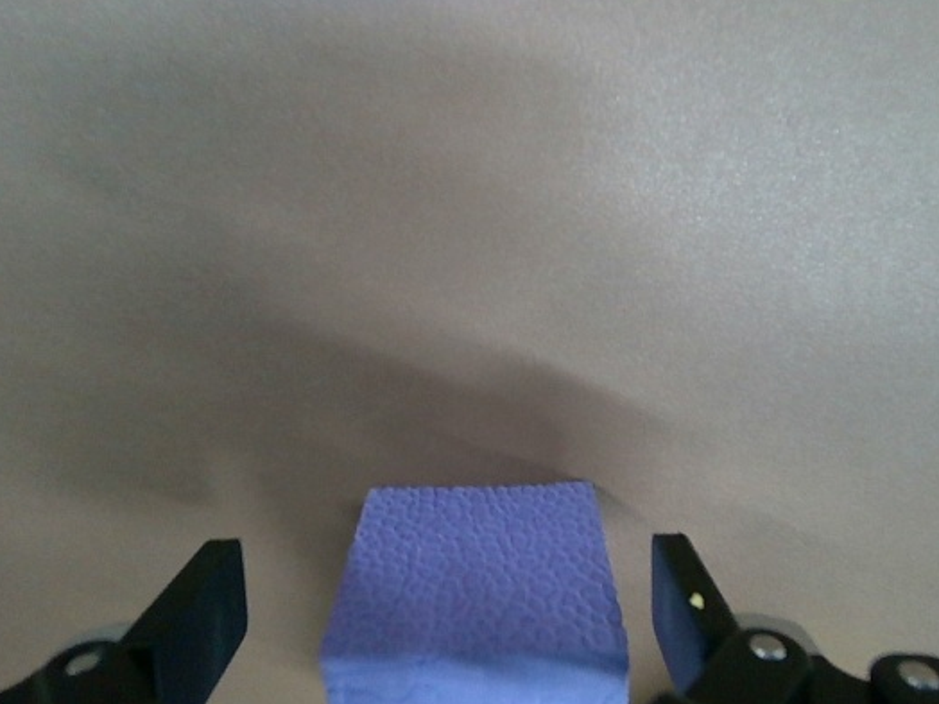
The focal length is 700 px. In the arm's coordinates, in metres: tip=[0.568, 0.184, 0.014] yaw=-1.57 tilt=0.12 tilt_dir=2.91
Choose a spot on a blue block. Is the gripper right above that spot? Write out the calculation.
Blue block: pixel (477, 611)
Spot straight below the gripper: (449, 545)
Gap right in the picture ≈ 0.008 m
Gap up in the picture ≈ 0.001 m
Picture right, in the arm's axes = (cos(yaw), sin(yaw)) = (cos(-1.57), sin(-1.57)) = (0.001, -1.000)
Picture up, in the arm's axes = (-sin(yaw), cos(yaw)) = (1.000, 0.001)
Move = gap right × picture right + gap up × picture up = 0.008 × (0.001, -1.000) + 0.001 × (1.000, 0.001) = (0.001, -0.008) m
Goal = tip + move = (0.568, 0.184) + (0.001, -0.008) = (0.569, 0.176) m
Length of the move = √(0.001² + (-0.008)²) = 0.008 m
Lined up (within 0.02 m)? 0.008 < 0.02, so yes
